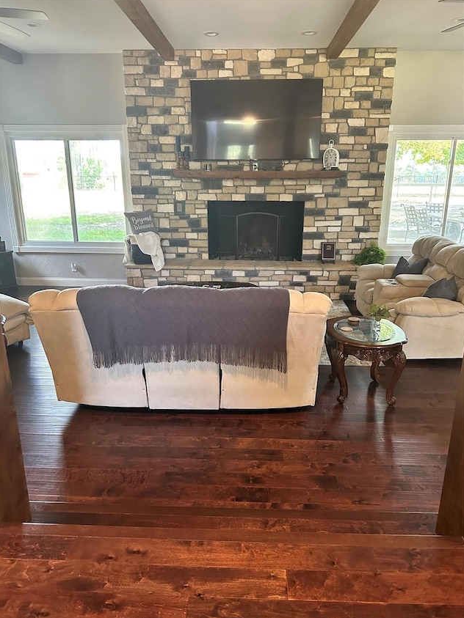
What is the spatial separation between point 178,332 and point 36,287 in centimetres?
478

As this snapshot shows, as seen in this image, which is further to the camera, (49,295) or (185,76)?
(185,76)

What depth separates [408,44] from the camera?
18.0ft

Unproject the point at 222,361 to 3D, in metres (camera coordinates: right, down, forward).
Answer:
(-0.06, 0.35, 2.99)

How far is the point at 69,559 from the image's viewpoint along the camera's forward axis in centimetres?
161

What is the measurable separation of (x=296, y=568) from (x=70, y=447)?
5.78 feet

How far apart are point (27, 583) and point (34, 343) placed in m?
3.46

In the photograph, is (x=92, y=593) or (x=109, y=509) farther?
(x=109, y=509)

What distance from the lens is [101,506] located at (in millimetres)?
2313

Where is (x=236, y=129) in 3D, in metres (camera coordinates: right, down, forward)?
(0.06, -2.32, 5.90)

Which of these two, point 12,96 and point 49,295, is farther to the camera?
point 12,96

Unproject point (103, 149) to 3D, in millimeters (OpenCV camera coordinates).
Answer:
(-1796, -2243, 6413)

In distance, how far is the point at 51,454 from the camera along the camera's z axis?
2773 millimetres

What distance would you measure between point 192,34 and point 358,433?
4.50 meters

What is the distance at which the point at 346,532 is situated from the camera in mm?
2124

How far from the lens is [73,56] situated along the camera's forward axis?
6.02 meters

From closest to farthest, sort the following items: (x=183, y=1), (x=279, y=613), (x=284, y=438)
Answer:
1. (x=279, y=613)
2. (x=284, y=438)
3. (x=183, y=1)

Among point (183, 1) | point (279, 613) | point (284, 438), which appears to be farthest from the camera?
point (183, 1)

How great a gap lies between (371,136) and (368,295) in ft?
7.40

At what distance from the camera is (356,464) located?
2.66 m

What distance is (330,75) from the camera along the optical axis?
18.6 feet

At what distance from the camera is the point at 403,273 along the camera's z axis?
5.06 meters

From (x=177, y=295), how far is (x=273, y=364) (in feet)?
2.51
